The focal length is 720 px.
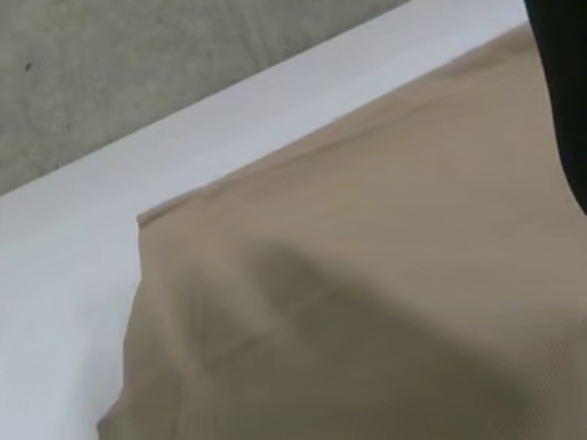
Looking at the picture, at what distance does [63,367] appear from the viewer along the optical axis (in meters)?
0.33

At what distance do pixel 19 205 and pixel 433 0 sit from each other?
43.7cm

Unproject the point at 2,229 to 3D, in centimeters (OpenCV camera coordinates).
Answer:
(-23.6, 0.8, 56.9)

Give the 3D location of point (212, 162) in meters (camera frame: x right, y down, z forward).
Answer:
(-0.059, -0.041, 0.516)

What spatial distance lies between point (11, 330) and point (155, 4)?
0.38m

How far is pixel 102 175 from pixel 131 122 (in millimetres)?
108

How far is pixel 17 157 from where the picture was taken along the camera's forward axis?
664 millimetres

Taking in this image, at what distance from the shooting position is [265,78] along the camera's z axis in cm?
68.3

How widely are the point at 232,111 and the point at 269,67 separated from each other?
0.12 m

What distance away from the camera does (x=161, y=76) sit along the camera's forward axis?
2.244 feet

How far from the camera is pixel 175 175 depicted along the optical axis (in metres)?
0.52

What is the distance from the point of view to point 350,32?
0.71 m

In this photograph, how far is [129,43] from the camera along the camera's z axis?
66.5 centimetres

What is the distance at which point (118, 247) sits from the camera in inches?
17.24
